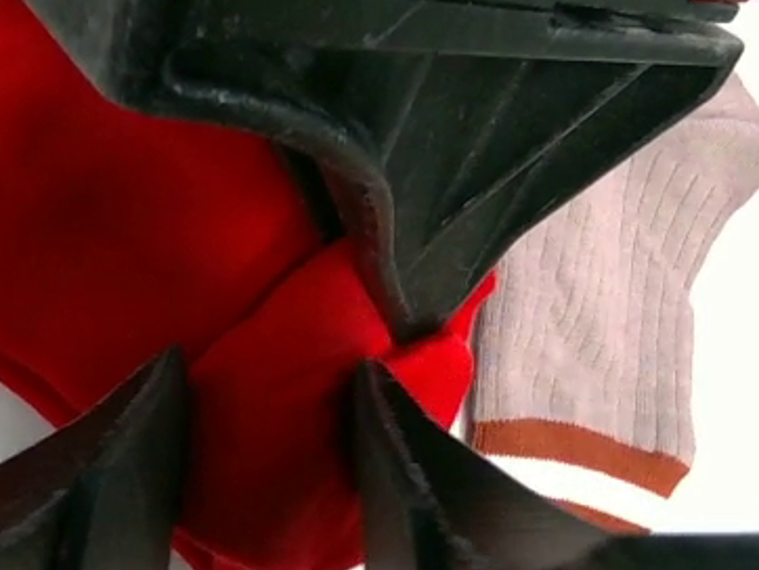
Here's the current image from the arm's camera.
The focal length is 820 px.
the red sock at (74,233) left-right relation to gripper	Left.
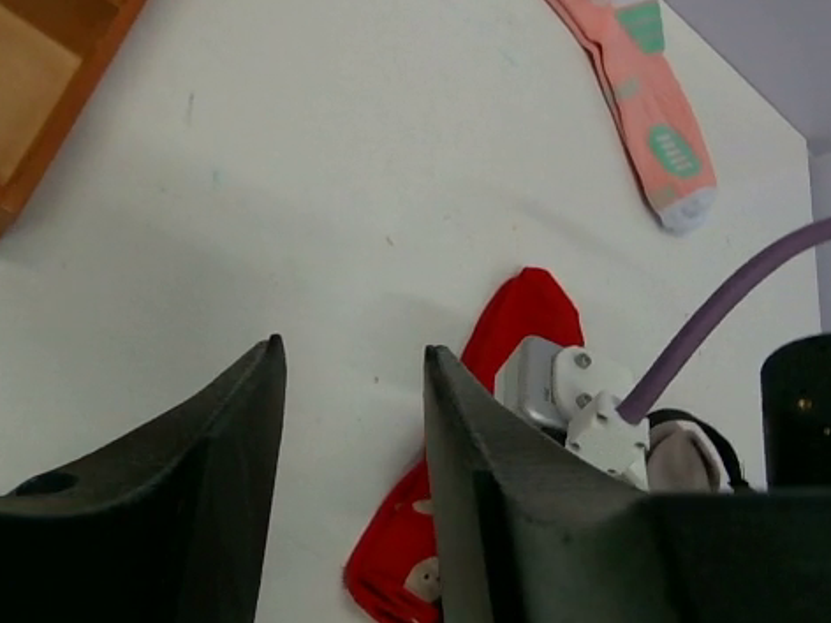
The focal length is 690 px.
the red sock at (391,569) left-right relation to gripper	Right.
